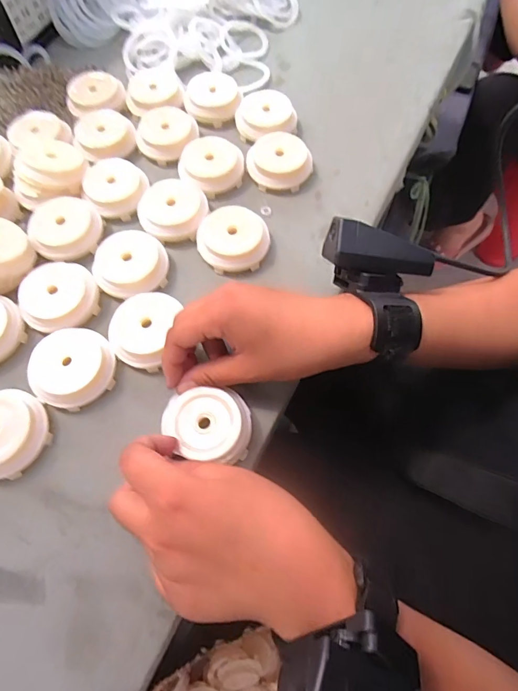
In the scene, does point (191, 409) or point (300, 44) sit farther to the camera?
point (300, 44)

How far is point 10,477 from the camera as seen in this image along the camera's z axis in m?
0.269

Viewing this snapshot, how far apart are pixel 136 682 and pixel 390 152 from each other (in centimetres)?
45.3

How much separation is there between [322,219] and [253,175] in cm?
7.5

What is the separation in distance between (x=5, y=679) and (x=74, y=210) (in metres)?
0.321

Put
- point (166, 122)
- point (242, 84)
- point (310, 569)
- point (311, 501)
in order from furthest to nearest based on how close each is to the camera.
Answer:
point (242, 84) > point (166, 122) > point (311, 501) > point (310, 569)

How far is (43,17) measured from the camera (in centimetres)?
44.3

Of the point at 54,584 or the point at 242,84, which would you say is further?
the point at 242,84

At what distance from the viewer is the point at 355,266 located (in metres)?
0.268

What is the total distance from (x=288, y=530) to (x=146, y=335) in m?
0.165

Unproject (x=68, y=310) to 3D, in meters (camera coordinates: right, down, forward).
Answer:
(-0.141, -0.026, 0.305)

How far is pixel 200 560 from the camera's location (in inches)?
7.83

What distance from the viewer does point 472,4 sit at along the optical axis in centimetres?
47.4

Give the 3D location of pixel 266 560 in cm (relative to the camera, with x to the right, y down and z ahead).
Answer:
(0.3, 10.1, 19.4)

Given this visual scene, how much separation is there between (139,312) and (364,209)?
214 mm

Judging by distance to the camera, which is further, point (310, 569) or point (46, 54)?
point (46, 54)

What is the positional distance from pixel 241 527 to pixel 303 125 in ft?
1.232

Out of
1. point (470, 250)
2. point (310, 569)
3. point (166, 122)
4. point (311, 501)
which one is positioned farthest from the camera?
point (470, 250)

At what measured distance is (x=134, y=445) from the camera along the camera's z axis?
8.84 inches

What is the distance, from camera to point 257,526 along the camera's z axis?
0.651ft

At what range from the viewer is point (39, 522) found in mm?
259

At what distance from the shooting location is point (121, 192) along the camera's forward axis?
0.355 m

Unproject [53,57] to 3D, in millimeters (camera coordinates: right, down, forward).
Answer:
(-225, -315, 451)
